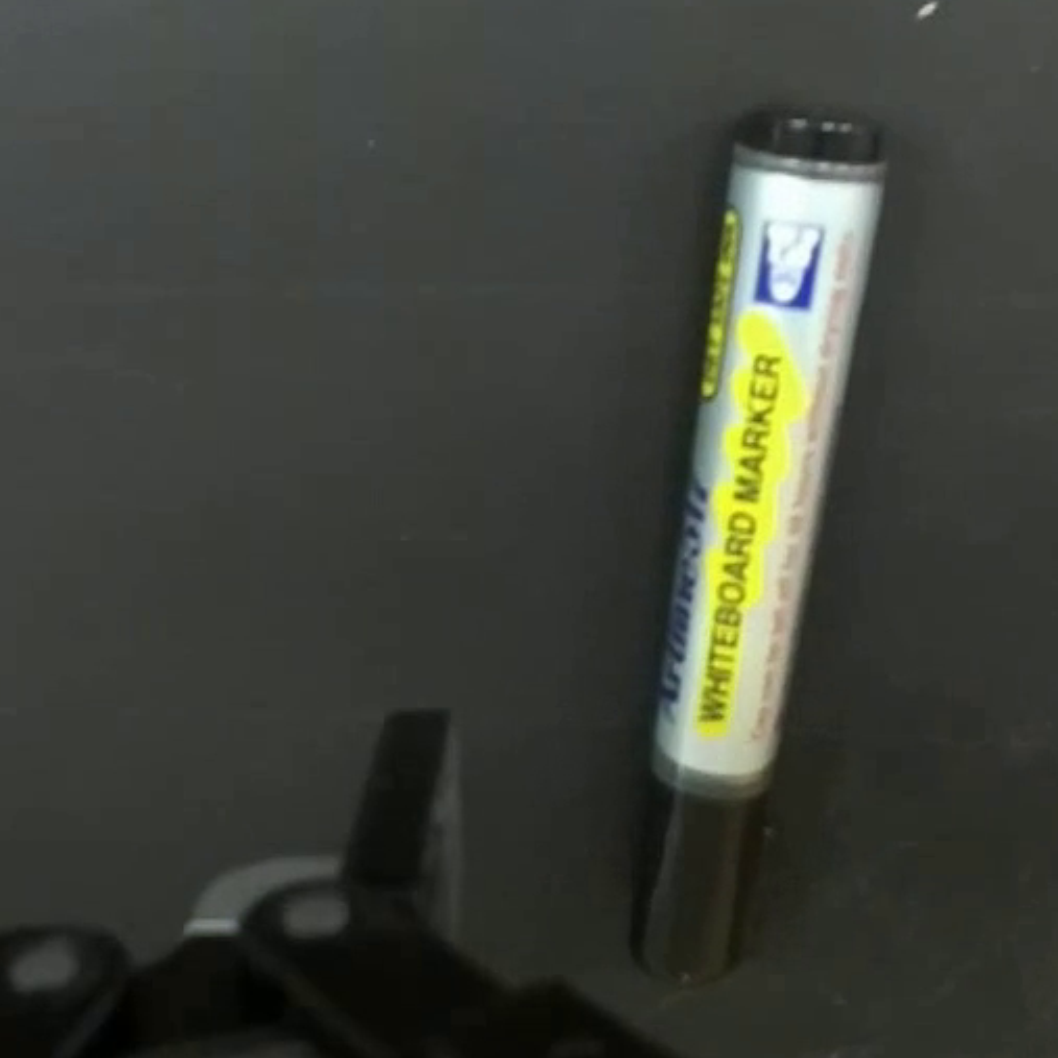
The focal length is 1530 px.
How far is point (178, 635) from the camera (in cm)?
22.4
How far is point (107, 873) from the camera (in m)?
0.240
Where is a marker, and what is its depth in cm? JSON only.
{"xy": [802, 201], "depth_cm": 18.2}
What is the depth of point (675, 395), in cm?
21.1
